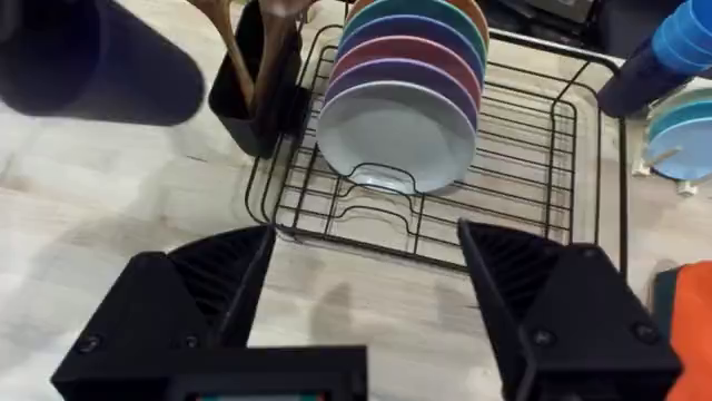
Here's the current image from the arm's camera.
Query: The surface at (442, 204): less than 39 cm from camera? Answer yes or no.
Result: no
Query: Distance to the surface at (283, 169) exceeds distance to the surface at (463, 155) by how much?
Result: 7.0 cm
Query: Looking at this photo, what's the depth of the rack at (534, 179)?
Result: 55.2 cm
